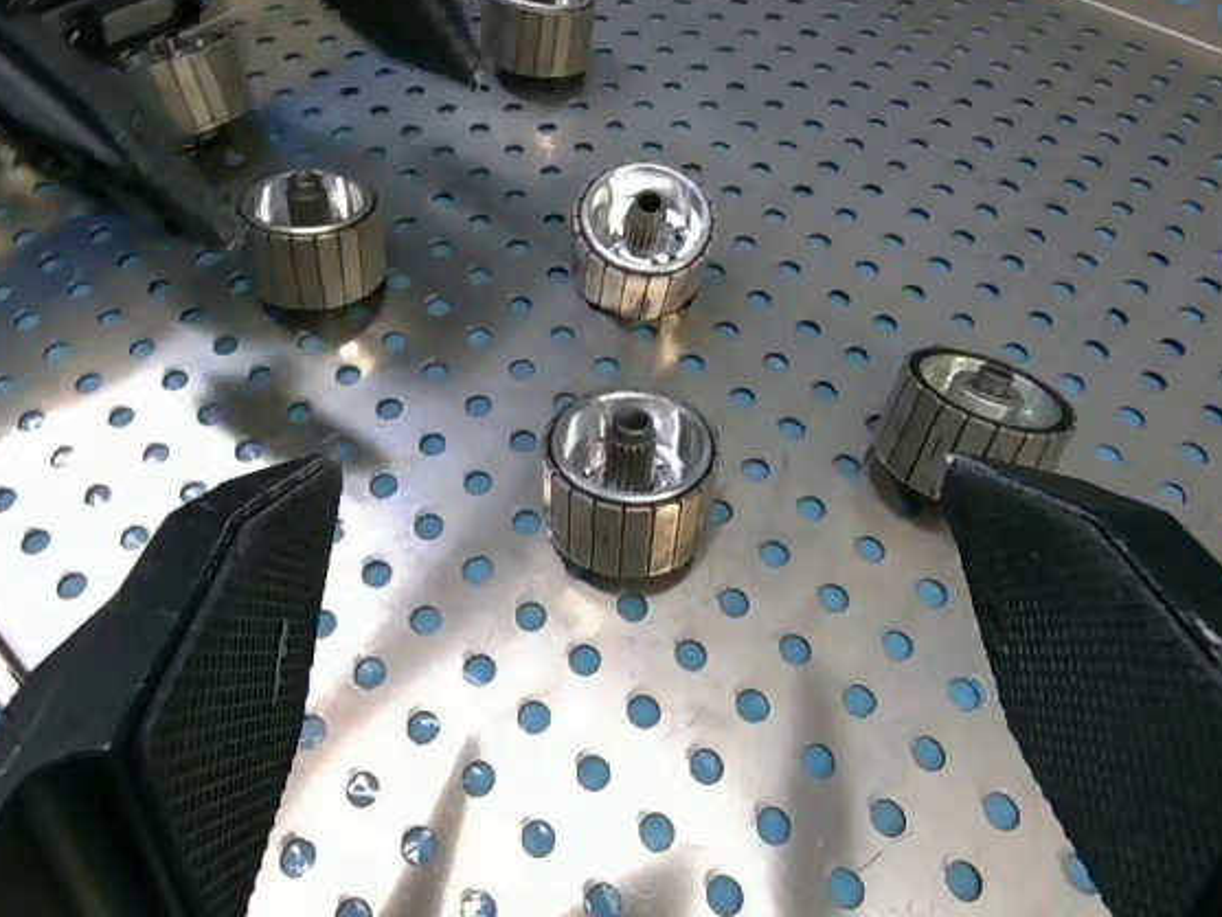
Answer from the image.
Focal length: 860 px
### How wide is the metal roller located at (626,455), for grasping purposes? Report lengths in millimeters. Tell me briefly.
Around 33 mm, I'd say.

